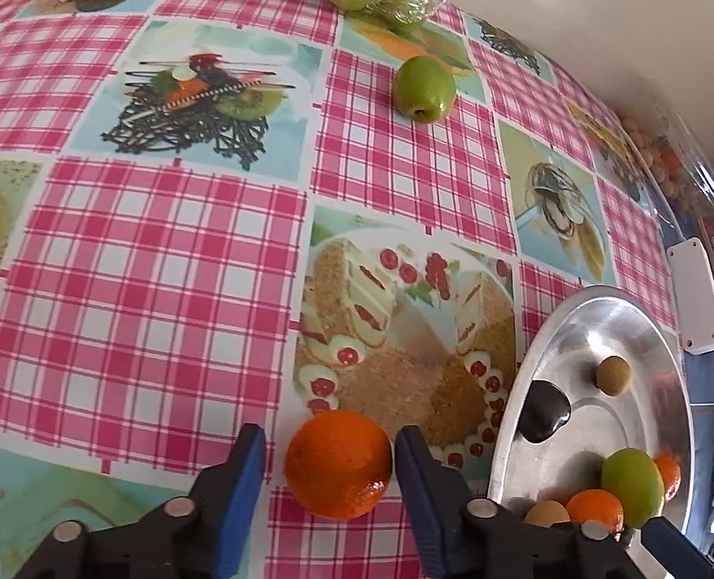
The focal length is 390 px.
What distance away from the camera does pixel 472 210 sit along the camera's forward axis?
210 mm

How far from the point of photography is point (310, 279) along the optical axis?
158mm

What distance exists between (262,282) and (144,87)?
0.129 meters

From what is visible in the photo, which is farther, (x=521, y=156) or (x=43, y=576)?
(x=521, y=156)

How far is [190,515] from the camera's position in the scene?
0.066 m

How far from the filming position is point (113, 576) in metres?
0.051

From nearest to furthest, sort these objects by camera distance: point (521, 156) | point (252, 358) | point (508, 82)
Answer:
point (252, 358) → point (521, 156) → point (508, 82)

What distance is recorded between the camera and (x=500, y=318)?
19.0 cm

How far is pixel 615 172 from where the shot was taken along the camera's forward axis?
12.62 inches

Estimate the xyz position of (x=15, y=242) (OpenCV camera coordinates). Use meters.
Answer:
(-0.141, -0.025, 0.115)

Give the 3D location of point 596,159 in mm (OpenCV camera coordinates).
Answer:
(232, -131, 309)

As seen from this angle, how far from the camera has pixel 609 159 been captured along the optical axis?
326 mm

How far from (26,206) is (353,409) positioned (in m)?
0.168

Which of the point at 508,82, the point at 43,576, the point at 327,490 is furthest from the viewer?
the point at 508,82

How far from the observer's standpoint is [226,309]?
0.141m

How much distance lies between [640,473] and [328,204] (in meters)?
0.224

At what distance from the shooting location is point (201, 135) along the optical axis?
163 mm

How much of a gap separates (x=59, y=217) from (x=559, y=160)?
0.333 m

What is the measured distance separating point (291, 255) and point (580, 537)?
141 millimetres

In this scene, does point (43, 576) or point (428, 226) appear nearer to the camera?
point (43, 576)

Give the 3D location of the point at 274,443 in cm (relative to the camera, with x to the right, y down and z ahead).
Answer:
(-3.0, 5.6, 13.0)

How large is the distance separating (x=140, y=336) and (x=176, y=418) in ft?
0.109

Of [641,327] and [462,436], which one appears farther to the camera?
[641,327]
